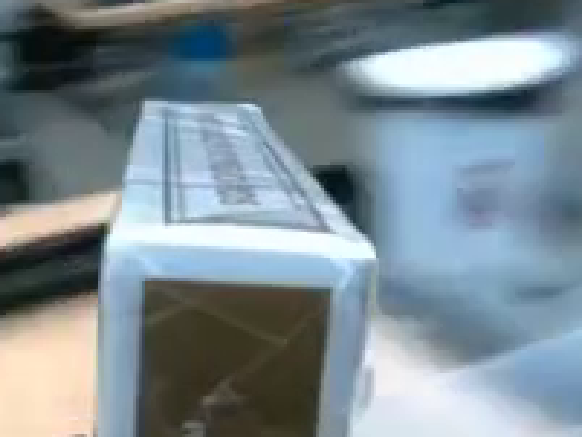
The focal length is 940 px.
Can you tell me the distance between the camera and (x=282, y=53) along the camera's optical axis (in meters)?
4.668

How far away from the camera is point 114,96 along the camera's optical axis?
3975mm

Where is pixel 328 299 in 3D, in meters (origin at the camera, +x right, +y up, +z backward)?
(0.002, -0.006, -0.066)

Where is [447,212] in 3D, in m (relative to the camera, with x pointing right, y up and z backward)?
(0.336, 0.007, -2.225)

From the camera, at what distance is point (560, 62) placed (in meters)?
2.241

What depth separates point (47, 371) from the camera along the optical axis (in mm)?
529

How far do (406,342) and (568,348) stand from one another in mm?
154

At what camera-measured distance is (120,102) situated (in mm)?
3936

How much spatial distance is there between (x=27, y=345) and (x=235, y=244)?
523 mm

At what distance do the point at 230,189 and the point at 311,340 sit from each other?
0.74 inches

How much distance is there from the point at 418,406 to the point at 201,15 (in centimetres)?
184.7

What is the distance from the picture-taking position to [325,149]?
136.52 inches

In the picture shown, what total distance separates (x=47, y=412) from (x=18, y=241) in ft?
0.690

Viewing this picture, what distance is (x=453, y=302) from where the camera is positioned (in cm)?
53.3

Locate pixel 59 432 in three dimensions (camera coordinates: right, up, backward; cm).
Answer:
(-12.1, -11.2, -47.1)

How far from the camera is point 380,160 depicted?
7.116ft

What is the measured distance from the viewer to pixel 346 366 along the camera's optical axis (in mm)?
68
